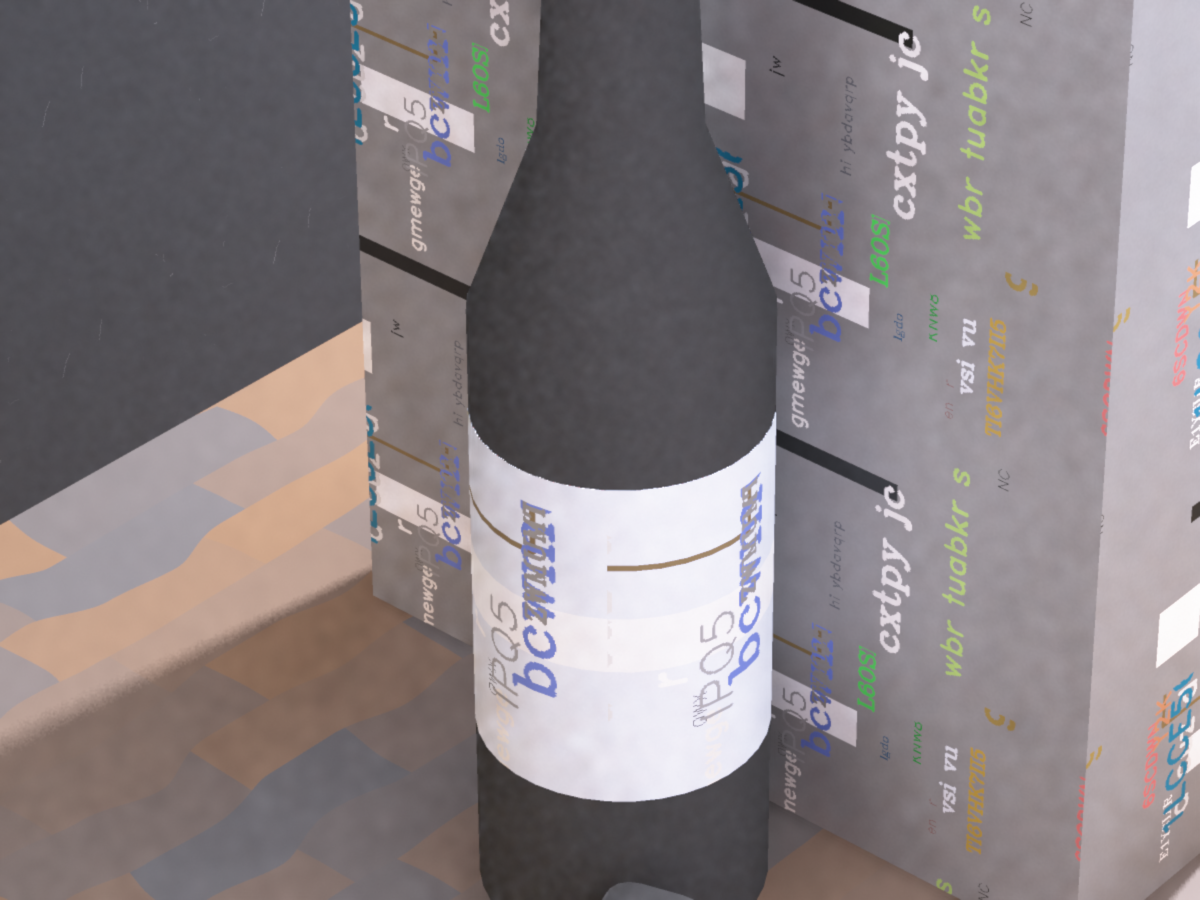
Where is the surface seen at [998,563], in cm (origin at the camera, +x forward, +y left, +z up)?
(97.3, -7.8, -2.2)

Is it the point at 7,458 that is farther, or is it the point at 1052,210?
the point at 7,458

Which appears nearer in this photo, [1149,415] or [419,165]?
[1149,415]

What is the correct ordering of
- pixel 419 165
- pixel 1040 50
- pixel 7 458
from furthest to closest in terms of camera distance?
pixel 7 458, pixel 419 165, pixel 1040 50

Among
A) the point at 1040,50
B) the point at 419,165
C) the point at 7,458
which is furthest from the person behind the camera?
the point at 7,458

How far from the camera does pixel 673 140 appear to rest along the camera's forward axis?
3.032ft

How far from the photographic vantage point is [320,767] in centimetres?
106.4

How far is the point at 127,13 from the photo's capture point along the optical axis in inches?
43.46

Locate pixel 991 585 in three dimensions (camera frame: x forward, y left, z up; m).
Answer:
(0.977, -0.077, -0.027)

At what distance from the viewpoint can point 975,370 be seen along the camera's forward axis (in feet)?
3.13

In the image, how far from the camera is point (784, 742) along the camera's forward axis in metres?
1.04

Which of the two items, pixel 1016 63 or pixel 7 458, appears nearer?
pixel 1016 63

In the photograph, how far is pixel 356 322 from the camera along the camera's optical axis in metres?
1.21

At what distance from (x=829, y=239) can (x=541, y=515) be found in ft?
0.25

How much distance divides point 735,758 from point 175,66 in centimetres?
23.0

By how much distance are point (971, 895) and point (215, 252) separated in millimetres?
254

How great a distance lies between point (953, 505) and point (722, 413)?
57 mm

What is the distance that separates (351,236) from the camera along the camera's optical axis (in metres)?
1.19

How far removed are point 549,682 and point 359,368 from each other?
0.750ft

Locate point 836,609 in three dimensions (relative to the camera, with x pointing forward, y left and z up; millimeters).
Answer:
(1011, -48, -32)

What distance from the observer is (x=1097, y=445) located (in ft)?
3.08

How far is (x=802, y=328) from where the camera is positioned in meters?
0.98

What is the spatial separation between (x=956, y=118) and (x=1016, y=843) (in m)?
0.16
